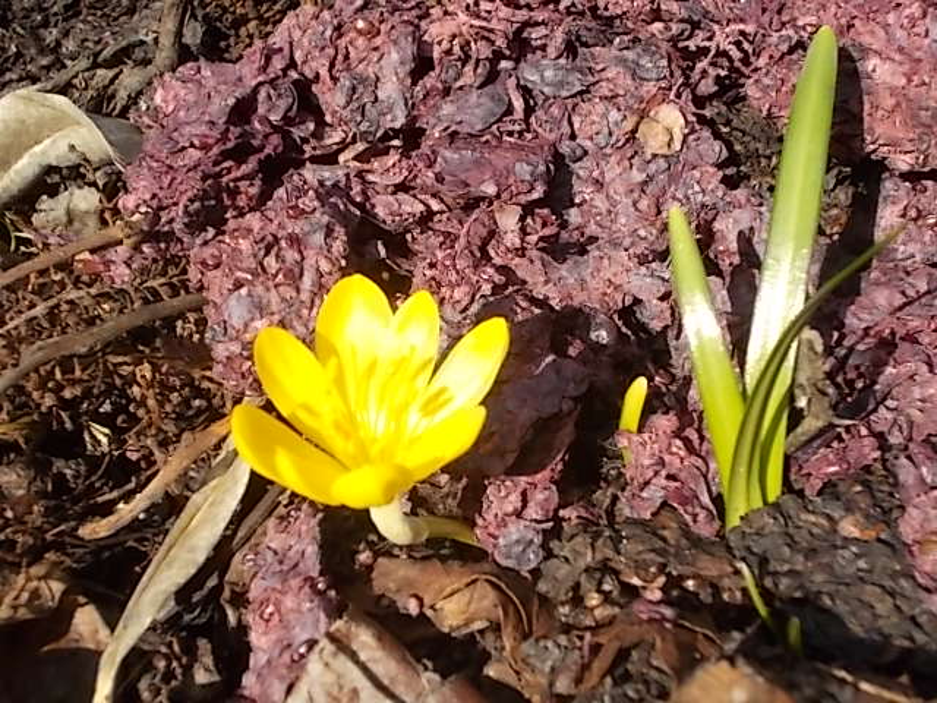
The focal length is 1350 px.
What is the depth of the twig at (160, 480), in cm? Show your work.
Endpoints: (87, 540), (227, 422)
True size: about 3.8 cm
Size in the image = sqrt((227 - 87)^2 + (540 - 422)^2) = 183 px
Distance from the camera = focal length * true size / size in the image = 1350 * 3.8 / 183 = 28.0 cm
